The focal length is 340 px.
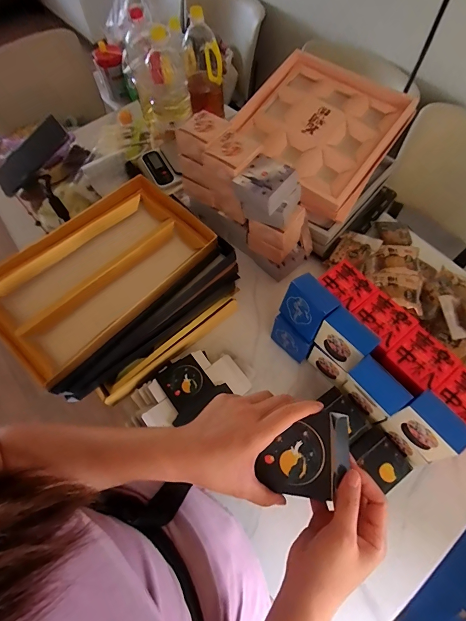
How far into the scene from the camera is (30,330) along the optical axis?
1.870 ft

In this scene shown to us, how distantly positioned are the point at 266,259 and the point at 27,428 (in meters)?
0.549

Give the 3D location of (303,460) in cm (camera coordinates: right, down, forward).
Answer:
(7.3, 15.5, 35.3)

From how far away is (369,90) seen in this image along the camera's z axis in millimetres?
784

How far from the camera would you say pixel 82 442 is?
1.169ft

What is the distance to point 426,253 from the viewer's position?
0.771m

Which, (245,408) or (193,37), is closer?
(245,408)

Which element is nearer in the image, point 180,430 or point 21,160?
point 180,430

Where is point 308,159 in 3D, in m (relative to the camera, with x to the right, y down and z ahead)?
(0.170, -0.338, 0.758)

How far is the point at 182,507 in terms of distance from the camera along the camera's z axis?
40.0 cm

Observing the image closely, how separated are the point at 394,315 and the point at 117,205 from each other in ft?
1.829

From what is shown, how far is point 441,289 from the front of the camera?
2.293 ft

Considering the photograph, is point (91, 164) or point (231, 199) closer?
point (231, 199)

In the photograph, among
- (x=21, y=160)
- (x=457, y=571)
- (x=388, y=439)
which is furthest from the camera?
(x=457, y=571)

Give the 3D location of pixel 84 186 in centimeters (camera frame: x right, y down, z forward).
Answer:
(-39.0, -32.5, 89.0)

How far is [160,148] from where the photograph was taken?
907 millimetres

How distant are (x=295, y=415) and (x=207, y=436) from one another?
0.301 ft

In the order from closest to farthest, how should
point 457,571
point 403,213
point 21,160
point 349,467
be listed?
point 349,467
point 21,160
point 457,571
point 403,213

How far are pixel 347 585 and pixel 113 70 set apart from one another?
71.25 inches

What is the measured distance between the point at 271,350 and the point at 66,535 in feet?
1.708

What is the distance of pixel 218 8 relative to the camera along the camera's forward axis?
1.307m

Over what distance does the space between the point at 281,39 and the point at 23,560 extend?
4.985 ft

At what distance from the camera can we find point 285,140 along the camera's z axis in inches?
30.11
